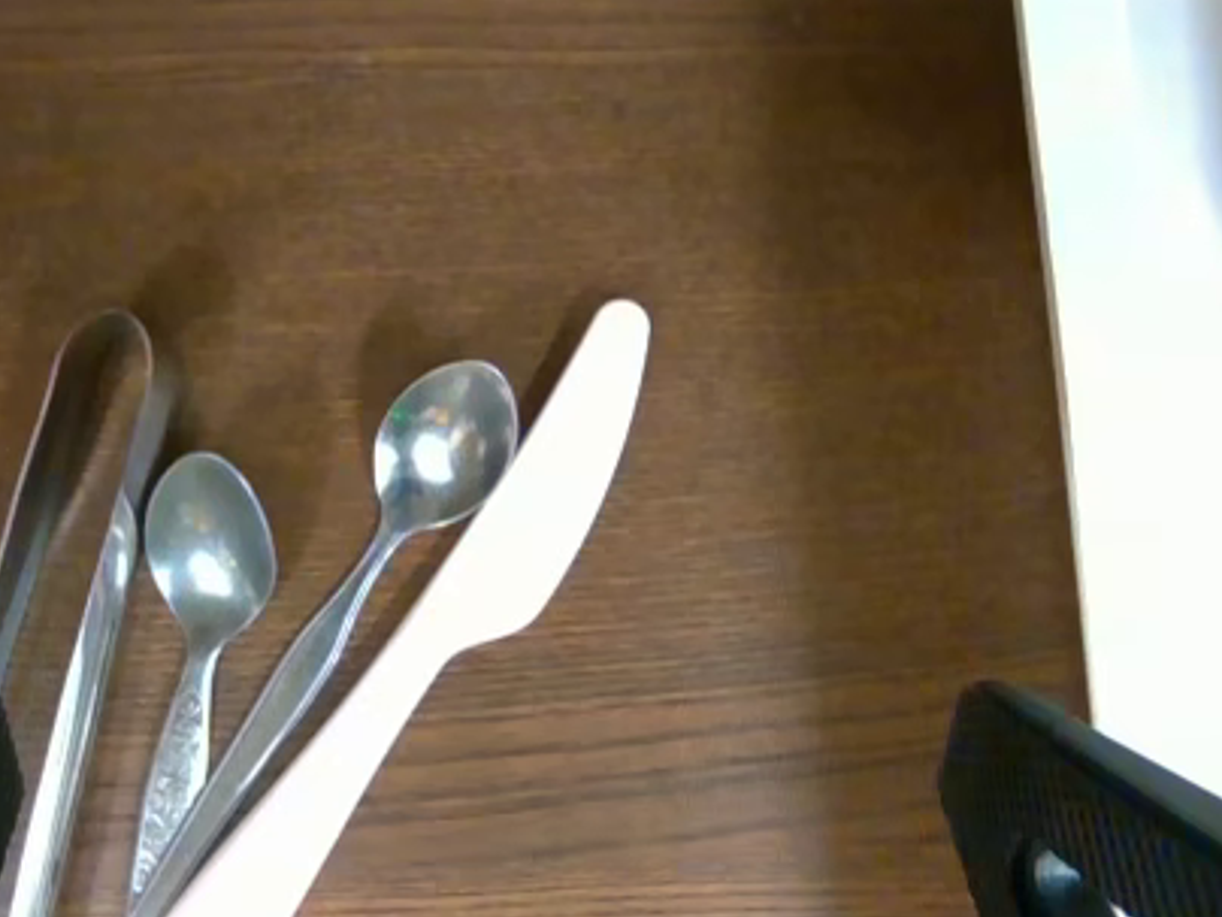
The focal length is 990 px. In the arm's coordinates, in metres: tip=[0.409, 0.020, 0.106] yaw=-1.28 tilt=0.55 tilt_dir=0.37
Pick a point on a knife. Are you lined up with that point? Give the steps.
Knife: pixel (500, 573)
Spot straight below the gripper: (503, 604)
Gap right in the image ≈ 0.000 m
Gap up in the image ≈ 0.006 m
Image right, in the arm's axes = (cos(yaw), sin(yaw)) = (cos(-1.28), sin(-1.28)) = (0.287, -0.958)
Image up, in the arm's axes = (-sin(yaw), cos(yaw)) = (0.958, 0.287)
Move = gap right × image right + gap up × image up = 0.000 × (0.287, -0.958) + 0.006 × (0.958, 0.287) = (0.006, 0.002) m
New position = tip + move = (0.409, 0.020) + (0.006, 0.002) = (0.415, 0.022) m
Distance to move = √(0.006² + 0.002²) = 0.006 m
Lined up (within 0.02 m)? 0.006 < 0.02, so yes
